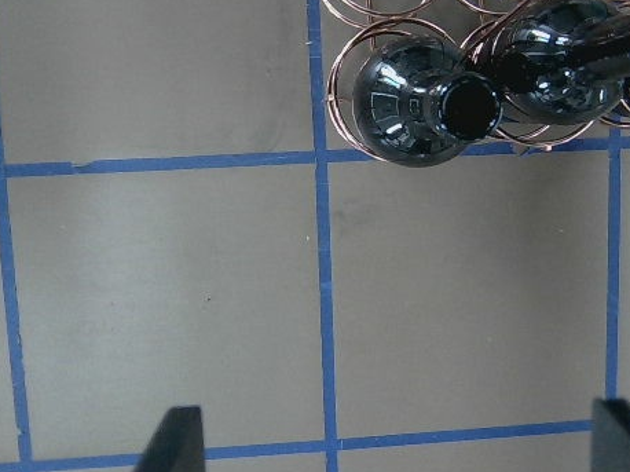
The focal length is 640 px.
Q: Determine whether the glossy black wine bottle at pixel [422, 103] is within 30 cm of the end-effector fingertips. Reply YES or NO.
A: YES
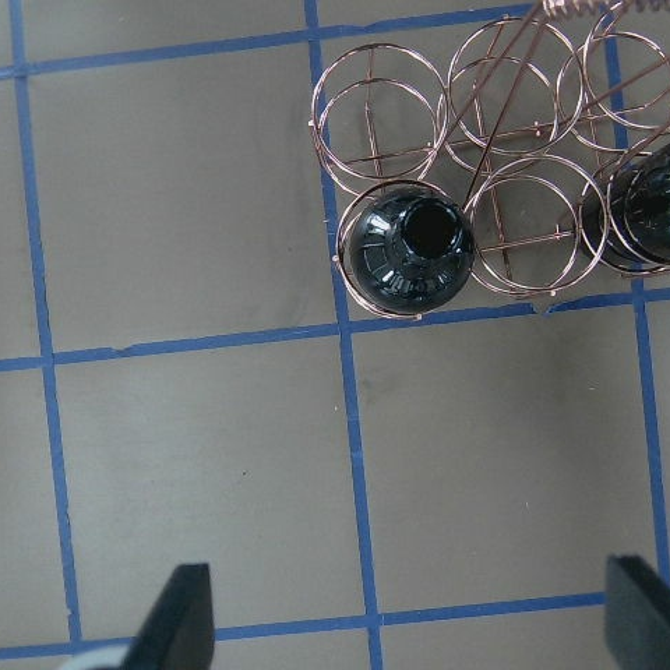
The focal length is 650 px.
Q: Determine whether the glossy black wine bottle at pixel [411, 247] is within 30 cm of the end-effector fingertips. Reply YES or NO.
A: YES
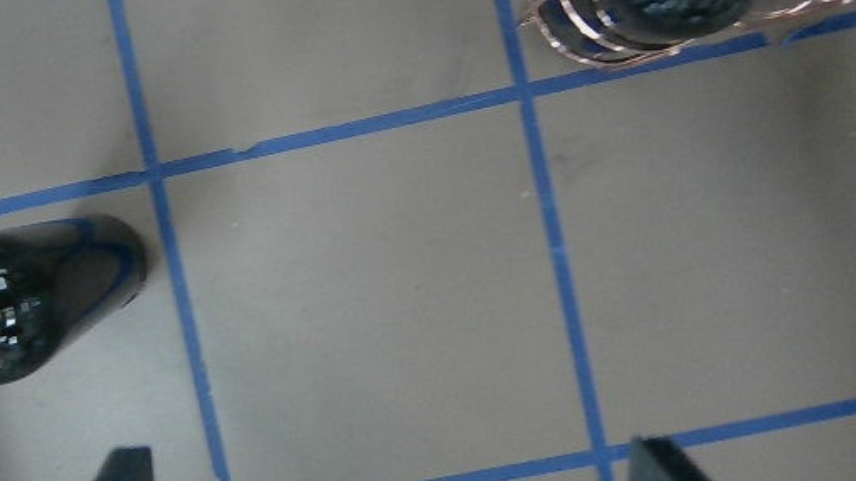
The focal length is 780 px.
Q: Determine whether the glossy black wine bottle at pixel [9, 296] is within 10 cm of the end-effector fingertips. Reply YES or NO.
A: NO
